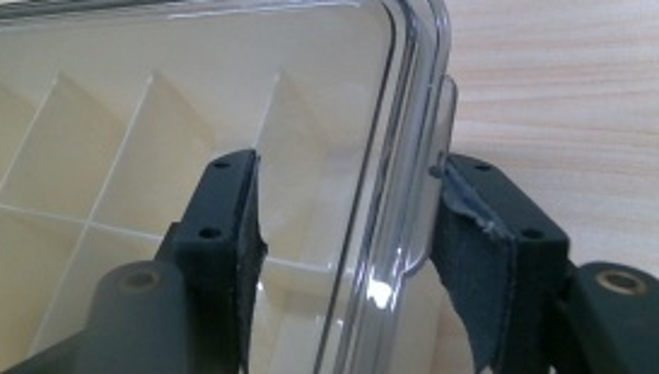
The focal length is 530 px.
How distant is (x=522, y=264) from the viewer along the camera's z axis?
74 millimetres

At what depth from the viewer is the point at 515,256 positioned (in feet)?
0.24

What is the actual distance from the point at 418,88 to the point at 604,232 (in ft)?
0.33

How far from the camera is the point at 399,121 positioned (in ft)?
0.31

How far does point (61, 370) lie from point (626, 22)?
0.21 metres

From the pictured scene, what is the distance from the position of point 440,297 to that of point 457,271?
0.269ft

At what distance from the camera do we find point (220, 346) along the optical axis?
0.08 metres

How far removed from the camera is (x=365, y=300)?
0.10 meters

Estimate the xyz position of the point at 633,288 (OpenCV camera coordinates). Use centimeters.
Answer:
(4.0, 1.3, 7.2)

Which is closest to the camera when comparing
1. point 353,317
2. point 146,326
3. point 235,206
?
point 146,326

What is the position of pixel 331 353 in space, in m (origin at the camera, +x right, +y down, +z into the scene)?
(0.000, 0.032, 0.102)

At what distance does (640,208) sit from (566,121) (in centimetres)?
3.8

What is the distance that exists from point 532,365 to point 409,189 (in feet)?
0.11

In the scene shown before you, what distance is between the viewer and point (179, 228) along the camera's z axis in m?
0.08

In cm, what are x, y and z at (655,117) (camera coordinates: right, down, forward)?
(10.6, -2.3, 17.5)

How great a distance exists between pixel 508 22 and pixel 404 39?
12.1 centimetres

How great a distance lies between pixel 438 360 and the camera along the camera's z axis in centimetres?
16.8

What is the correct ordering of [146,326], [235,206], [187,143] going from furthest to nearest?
[187,143] > [235,206] > [146,326]

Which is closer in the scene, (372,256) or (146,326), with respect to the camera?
(146,326)

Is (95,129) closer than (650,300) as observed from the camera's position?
No

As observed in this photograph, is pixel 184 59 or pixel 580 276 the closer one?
pixel 580 276

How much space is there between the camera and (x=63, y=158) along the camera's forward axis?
22.3 cm

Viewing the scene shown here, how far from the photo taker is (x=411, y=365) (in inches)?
5.56
